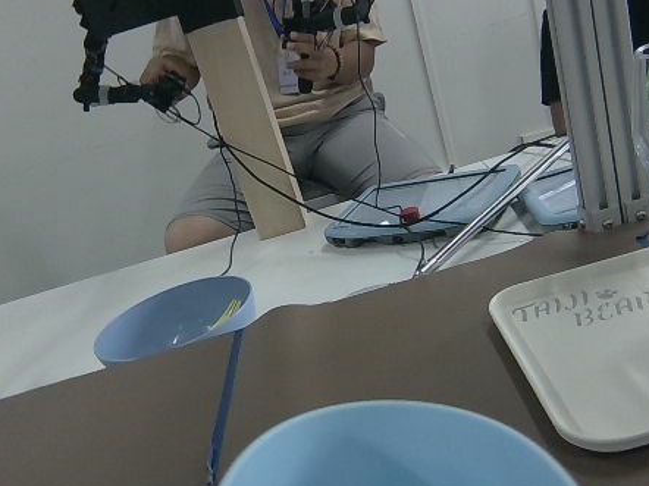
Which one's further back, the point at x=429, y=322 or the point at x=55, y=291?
The point at x=55, y=291
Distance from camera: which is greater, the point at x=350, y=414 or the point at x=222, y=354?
The point at x=222, y=354
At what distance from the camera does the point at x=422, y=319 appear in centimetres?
61.5 cm
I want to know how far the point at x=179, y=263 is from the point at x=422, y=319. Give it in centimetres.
80.7 cm
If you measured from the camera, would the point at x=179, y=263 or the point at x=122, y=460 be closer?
The point at x=122, y=460
